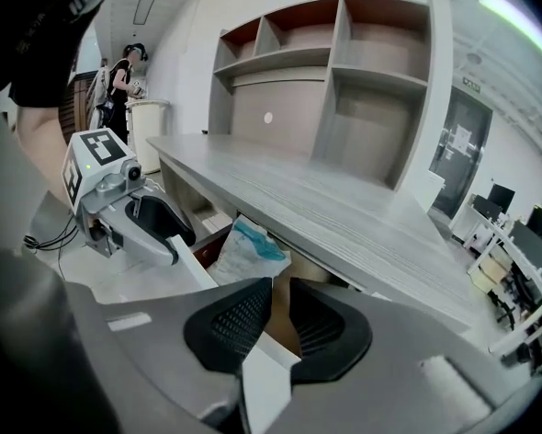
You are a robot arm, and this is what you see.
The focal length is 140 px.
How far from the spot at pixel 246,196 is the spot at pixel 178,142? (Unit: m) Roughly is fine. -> Best guess: 0.43 m.
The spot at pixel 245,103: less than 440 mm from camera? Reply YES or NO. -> NO.
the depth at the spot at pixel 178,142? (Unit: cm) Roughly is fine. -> Roughly 38 cm from the viewpoint.
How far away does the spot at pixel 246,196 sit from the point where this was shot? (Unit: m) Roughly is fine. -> I'd estimate 0.13 m.
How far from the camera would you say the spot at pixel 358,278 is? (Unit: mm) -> Maybe 78 mm.
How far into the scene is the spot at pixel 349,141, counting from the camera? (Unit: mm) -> The spot at pixel 349,141 sits about 388 mm away.
